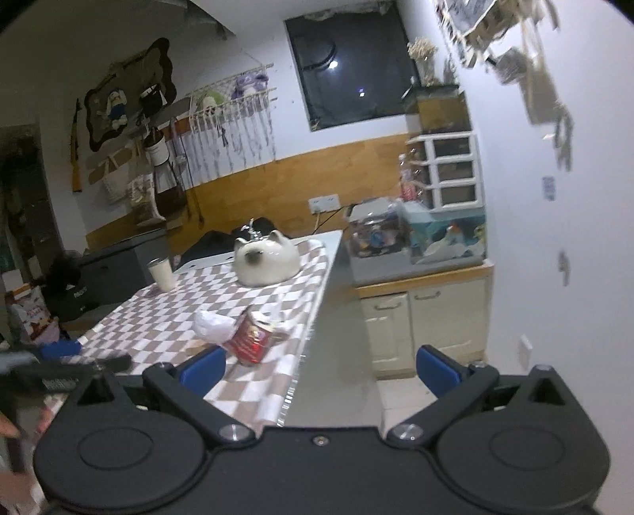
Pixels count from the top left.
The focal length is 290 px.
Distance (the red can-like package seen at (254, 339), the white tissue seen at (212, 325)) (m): 0.07
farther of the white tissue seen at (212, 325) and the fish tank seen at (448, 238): fish tank
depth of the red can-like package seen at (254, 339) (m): 0.42
